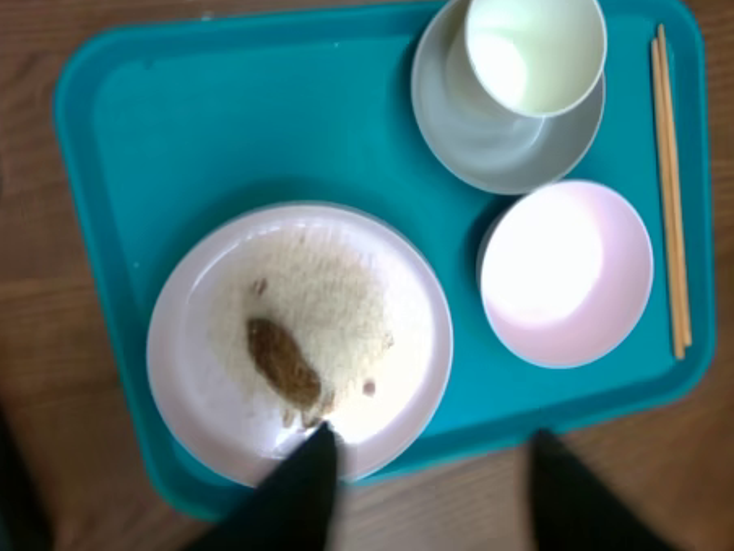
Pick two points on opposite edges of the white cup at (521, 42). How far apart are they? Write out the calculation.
True size ~ 8.0 cm
Edge pixels: (453, 42), (606, 42)
Size in pixels = 606 - 453 = 153 px
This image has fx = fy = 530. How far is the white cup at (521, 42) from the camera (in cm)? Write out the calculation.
Distance = focal length * true size / size in pixels = 530 * 8.0 / 153 = 27.7 cm
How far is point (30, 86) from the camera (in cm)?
29.4
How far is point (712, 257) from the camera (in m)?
0.397
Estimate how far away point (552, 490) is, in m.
0.071
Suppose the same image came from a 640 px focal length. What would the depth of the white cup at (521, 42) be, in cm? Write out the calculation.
Distance = focal length * true size / size in pixels = 640 * 8.0 / 153 = 33.5 cm
